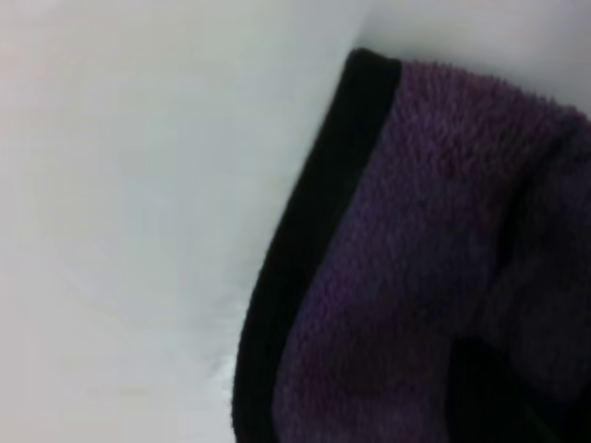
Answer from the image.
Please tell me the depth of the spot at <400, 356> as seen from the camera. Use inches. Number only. 4.7
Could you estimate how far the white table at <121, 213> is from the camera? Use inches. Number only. 5.0
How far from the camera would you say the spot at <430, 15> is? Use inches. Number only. 4.3
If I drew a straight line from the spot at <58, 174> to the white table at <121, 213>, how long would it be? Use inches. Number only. 0.6
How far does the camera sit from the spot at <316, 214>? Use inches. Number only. 4.6
